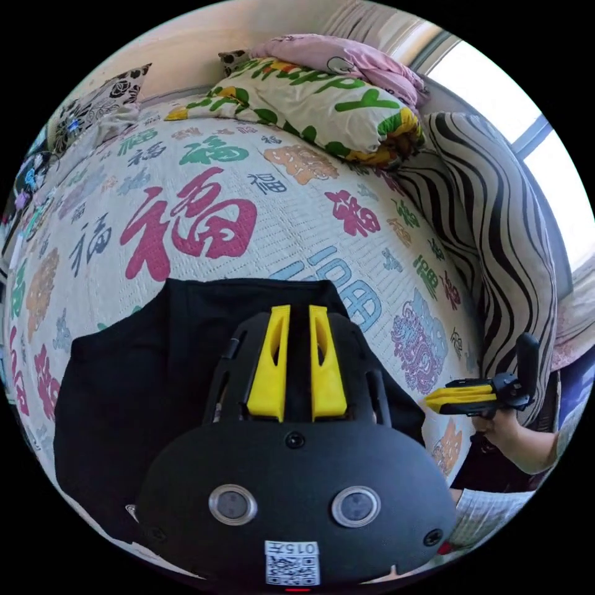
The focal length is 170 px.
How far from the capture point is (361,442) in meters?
0.04

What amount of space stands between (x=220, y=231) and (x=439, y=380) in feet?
1.64

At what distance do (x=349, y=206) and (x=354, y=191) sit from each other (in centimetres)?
8.3

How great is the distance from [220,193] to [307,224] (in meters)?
0.16

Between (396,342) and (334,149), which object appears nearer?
(396,342)

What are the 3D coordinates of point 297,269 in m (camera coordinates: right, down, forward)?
(-0.004, -0.049, 0.246)

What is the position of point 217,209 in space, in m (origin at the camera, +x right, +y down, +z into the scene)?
(-0.131, -0.149, 0.233)

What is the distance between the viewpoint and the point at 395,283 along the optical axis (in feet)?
1.03

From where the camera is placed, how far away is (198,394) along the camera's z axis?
150 millimetres

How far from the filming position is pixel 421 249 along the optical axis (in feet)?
1.36

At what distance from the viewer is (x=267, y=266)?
231 millimetres

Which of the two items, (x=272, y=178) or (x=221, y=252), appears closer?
(x=221, y=252)

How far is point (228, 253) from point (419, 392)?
393mm

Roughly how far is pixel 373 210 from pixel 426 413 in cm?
46.8

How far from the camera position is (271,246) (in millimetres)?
243

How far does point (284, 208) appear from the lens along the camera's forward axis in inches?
10.94

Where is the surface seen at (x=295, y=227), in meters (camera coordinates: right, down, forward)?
(-0.007, -0.127, 0.271)

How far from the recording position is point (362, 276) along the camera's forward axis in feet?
0.94

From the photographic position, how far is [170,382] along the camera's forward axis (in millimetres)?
143

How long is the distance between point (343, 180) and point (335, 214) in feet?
0.55

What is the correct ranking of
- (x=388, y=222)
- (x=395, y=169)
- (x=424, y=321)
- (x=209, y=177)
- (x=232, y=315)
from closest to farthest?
(x=232, y=315), (x=209, y=177), (x=424, y=321), (x=388, y=222), (x=395, y=169)

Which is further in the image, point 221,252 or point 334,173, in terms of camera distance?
point 334,173

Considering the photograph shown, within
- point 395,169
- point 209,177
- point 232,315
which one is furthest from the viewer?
point 395,169
